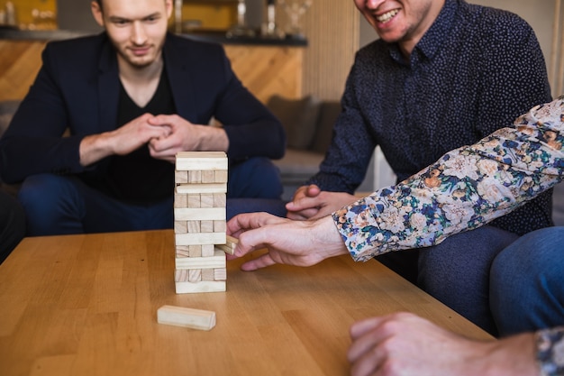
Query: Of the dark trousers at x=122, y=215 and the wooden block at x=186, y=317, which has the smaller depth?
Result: I'd say the wooden block.
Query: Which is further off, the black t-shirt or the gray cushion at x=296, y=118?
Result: It would be the gray cushion.
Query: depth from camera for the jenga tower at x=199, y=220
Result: 1.37 m or so.
